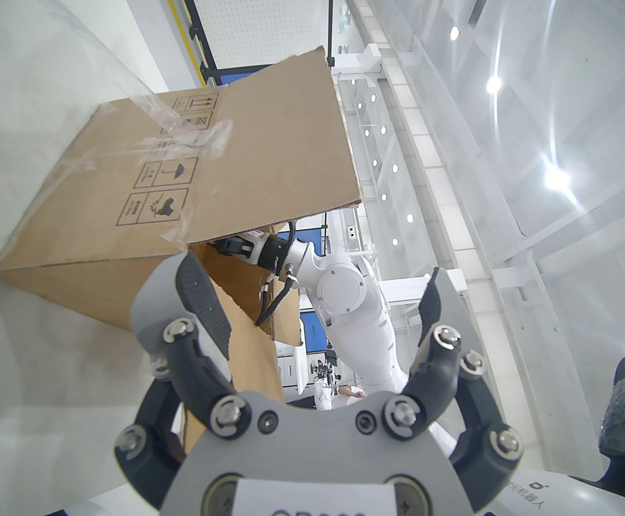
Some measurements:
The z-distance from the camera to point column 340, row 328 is 36 cm.
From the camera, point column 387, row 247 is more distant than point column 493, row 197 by 235 cm.
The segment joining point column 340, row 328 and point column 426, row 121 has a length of 935 cm.
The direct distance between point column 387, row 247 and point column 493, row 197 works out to 346 cm.
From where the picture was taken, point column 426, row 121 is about 765 cm away.
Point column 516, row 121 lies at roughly 528 cm from the camera.
